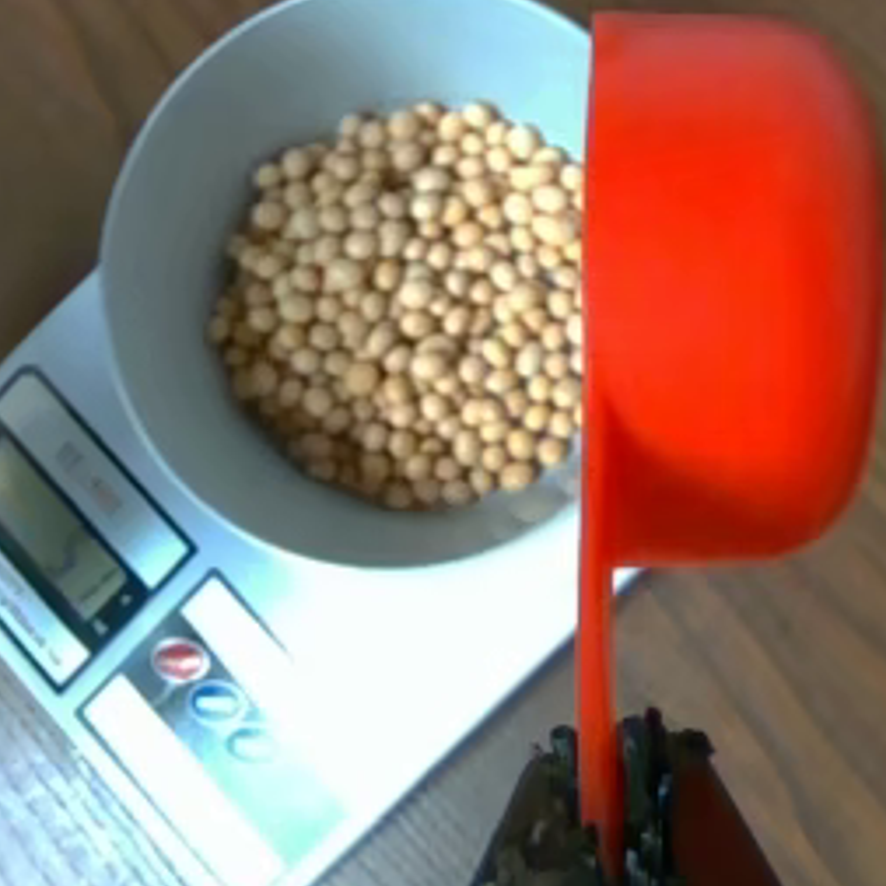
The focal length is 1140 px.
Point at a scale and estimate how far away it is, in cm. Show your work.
Location: (264, 684)
Edges: (33, 334), (440, 758)
Apparent span = sqrt((440 - 33)^2 + (758 - 334)^2) = 588 px
True span ≈ 15.1 cm
Depth = focal length * true span / apparent span = 1140 * 15.1 / 588 = 29.3 cm
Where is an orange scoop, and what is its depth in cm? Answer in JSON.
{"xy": [730, 243], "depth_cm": 9.9}
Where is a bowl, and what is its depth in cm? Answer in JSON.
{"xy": [390, 40], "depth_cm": 23.9}
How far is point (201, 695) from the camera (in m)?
0.285
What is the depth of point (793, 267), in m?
0.100
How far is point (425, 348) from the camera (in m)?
0.250
